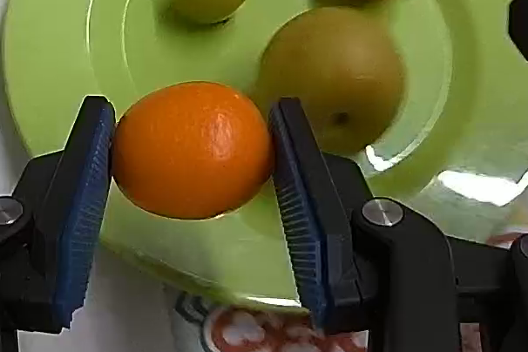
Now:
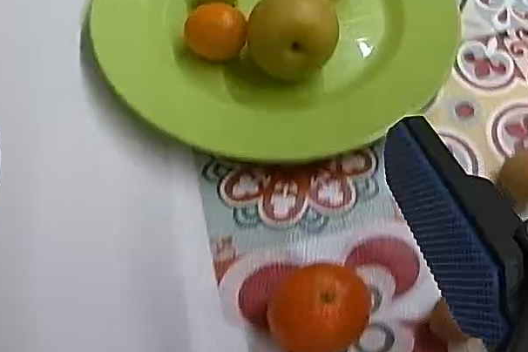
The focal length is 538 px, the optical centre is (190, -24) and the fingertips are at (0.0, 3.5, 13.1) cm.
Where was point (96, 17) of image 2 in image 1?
[13, 24]
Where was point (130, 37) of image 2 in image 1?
[65, 68]
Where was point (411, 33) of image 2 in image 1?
[491, 82]
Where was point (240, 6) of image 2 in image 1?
[244, 29]
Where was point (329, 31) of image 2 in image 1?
[392, 88]
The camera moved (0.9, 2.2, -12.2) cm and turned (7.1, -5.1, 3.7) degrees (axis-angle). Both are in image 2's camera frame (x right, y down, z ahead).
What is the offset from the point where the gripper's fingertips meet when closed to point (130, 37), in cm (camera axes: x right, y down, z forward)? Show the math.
Match in image 1: (65, 68)
Lens distortion: small
Without the rotation = (65, 68) rotated by (-7.1, 5.1, -3.7) degrees = (120, 143)
Parallax in y = 143 - 37 = 106 px
Pixels from centre = 143 - (-24) = 167 px
Depth = (focal length · move down - pixels from centre · move ahead) / parallax = (538 · 2.2 - 167 · (-12.2)) / 106 = (1183.6 - (-2037.4)) / 106 = 3221 / 106 = 30.4 cm
Right of the camera = (x - centre x) · depth / focal length = (130 - 190) · 30.4 / 538 = -3.4 cm
Down from the camera = (y - centre y) · depth / focal length = (37 - (-24)) · 30.4 / 538 = 3.4 cm
Offset = (right, down, depth) - fingertips = (-3.4, 3.4, 30.4) - (0.0, 3.5, 13.1) = (-3.4, -0.1, 17.3) cm
Between the fingers? no
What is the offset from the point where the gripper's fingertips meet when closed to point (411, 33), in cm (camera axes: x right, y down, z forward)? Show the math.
Match in image 1: (491, 82)
Lens distortion: too large to triangulate
Depth by eye ≈ 28.7 cm
Right of the camera ≈ 12.6 cm
Down from the camera ≈ 3.2 cm
Offset = (right, down, depth) - fingertips = (12.6, 3.2, 28.7) - (0.0, 3.5, 13.1) = (12.6, -0.3, 15.6) cm
Between the fingers? no
